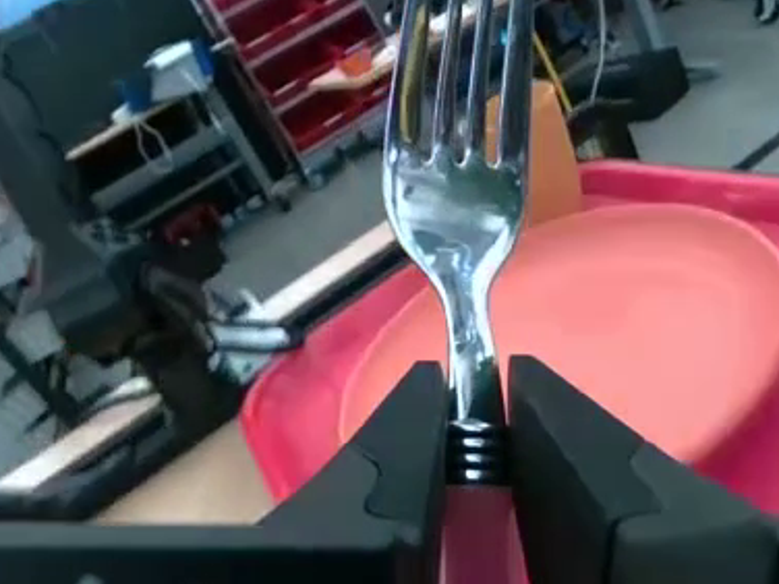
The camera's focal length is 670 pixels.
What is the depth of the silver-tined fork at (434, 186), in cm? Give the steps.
True span ≈ 2.5 cm
Edges: (384, 184), (525, 192)
Apparent span = √((525 − 384)² + (192 − 184)²) = 141 px
Depth = focal length × true span ÷ apparent span = 670 × 2.5 ÷ 141 = 11.9 cm
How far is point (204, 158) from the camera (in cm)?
389.7
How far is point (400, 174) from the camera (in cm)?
11.7
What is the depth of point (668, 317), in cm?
35.9
